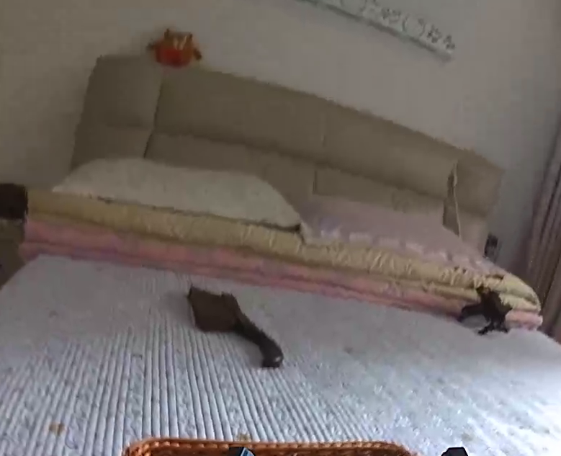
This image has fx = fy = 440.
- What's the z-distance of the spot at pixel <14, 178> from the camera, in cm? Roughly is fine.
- 169 cm
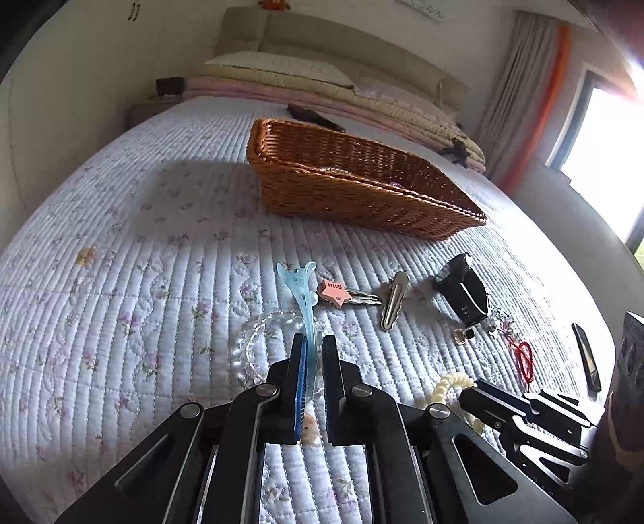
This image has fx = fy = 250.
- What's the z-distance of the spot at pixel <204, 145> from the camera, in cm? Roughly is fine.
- 33 cm
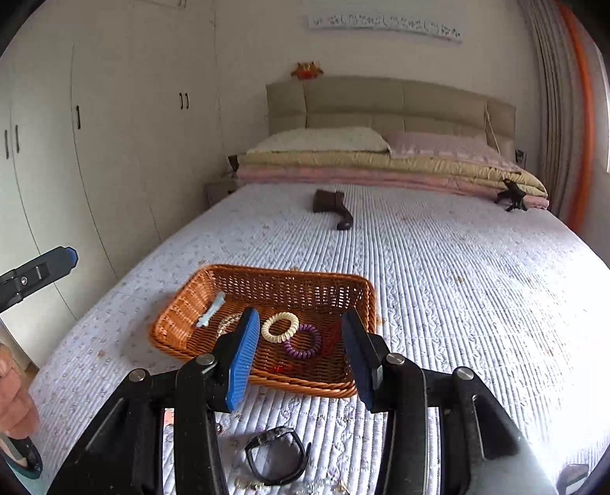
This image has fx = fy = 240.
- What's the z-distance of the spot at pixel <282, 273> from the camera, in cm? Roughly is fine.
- 37 cm
